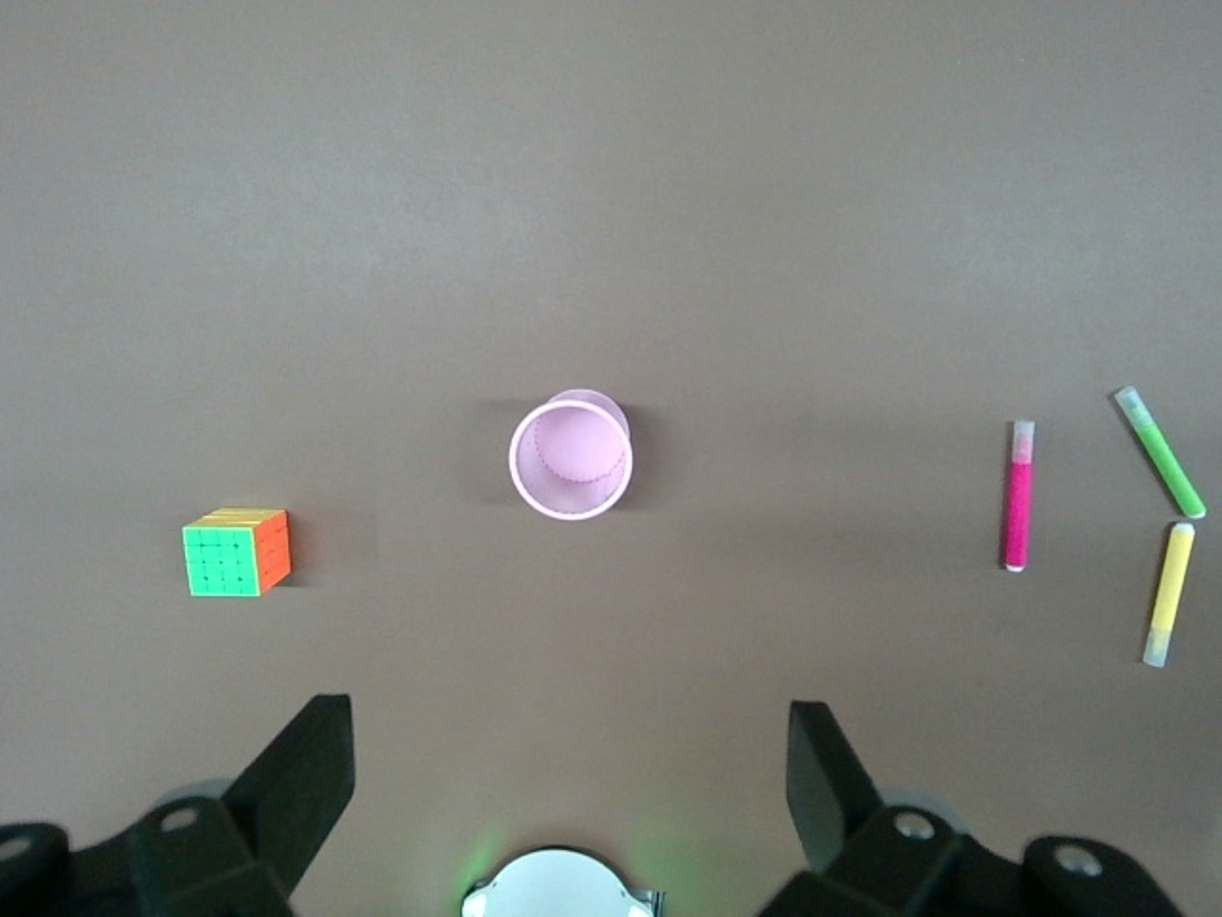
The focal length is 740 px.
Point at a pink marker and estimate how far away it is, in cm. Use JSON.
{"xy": [1024, 428], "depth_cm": 62.1}
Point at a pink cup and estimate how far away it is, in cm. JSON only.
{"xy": [569, 449], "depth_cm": 63.0}
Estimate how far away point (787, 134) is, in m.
0.580
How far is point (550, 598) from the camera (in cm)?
66.8
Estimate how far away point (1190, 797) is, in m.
0.691
